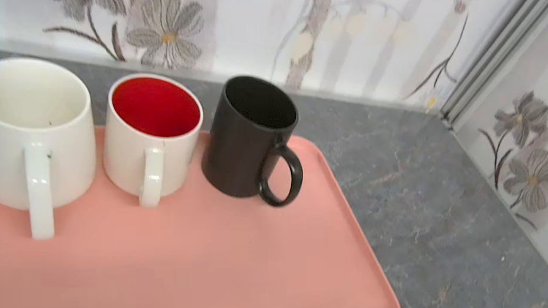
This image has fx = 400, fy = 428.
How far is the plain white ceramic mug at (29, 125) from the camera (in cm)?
30.7
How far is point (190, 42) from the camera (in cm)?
56.4
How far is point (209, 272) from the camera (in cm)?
37.3
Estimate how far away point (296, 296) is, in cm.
39.5
